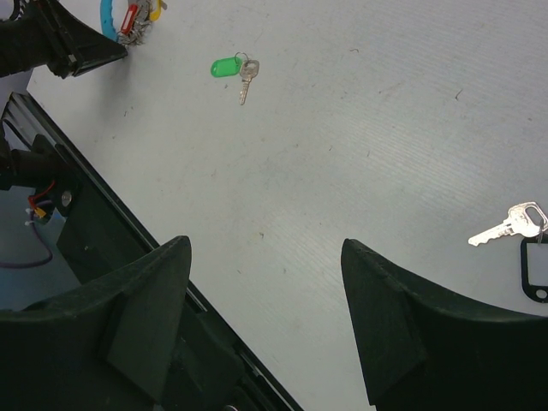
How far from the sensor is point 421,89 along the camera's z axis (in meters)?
0.293

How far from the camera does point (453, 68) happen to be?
0.923 feet

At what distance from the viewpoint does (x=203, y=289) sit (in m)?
0.403

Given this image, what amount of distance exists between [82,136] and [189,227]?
0.313 meters

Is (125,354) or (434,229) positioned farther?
(434,229)

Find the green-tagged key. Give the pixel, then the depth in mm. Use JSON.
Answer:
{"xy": [233, 68], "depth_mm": 410}

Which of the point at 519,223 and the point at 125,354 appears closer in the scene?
the point at 125,354

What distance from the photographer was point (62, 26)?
443 millimetres

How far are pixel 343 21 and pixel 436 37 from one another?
94mm

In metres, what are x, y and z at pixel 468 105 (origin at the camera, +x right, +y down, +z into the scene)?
(0.160, -0.080, 0.273)

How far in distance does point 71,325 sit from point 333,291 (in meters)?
0.281

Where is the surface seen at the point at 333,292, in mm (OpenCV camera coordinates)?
(58, 83, 318)

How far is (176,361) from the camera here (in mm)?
413

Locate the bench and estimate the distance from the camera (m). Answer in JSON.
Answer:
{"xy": [386, 128], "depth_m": 0.306}

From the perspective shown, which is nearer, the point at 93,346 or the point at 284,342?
the point at 93,346

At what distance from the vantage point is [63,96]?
2.068ft

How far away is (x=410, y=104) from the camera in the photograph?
0.297 metres

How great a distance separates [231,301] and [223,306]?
13 millimetres

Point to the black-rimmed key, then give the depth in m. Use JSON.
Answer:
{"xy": [499, 232], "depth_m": 0.253}

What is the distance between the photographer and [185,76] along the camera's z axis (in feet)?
1.493
